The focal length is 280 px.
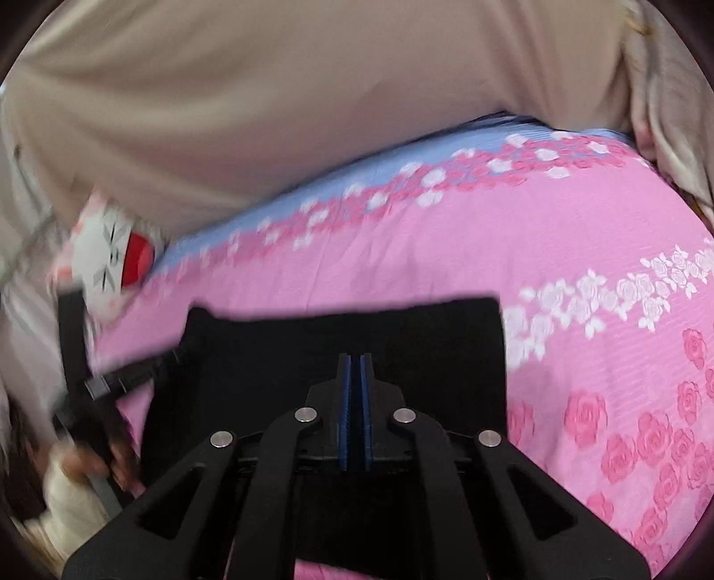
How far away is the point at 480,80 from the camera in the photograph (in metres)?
0.29

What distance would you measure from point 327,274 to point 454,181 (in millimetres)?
212

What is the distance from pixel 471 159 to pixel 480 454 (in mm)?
407

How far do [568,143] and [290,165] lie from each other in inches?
19.37

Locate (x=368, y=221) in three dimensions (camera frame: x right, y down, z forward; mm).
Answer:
(15, -93, 356)

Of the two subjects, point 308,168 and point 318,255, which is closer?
point 318,255

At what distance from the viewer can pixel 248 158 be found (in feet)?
1.47

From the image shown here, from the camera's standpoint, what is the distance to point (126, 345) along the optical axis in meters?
0.44

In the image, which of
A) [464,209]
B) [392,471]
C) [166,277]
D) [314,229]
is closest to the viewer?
[392,471]

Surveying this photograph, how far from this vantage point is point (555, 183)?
0.26 m

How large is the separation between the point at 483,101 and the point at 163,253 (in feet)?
3.05

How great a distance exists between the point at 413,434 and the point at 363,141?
46.3 cm

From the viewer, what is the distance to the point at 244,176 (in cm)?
49.9

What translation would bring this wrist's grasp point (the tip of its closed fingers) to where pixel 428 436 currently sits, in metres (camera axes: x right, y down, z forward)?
(0.019, 0.003, -0.062)

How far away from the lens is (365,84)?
0.32m

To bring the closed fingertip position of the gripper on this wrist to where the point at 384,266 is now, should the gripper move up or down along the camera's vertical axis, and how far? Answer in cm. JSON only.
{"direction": "up", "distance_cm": 6.3}

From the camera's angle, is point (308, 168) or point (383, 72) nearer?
point (383, 72)

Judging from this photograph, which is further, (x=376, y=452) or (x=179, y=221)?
(x=179, y=221)

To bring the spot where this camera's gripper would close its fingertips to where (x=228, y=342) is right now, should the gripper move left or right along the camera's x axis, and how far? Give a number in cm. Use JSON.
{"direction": "left", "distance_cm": 12.1}

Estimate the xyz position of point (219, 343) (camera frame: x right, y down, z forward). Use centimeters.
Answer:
(-13.2, 4.9, 23.8)

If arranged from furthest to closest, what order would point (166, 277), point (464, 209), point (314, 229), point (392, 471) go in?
point (166, 277)
point (314, 229)
point (464, 209)
point (392, 471)

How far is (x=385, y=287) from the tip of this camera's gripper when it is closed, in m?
0.14

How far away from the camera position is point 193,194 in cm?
54.7

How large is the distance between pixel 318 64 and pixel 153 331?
53.3 centimetres

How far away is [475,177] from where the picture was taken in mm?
325

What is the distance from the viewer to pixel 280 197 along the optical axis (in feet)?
1.86

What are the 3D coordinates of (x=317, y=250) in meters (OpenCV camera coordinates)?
(-0.053, -0.055, 0.361)
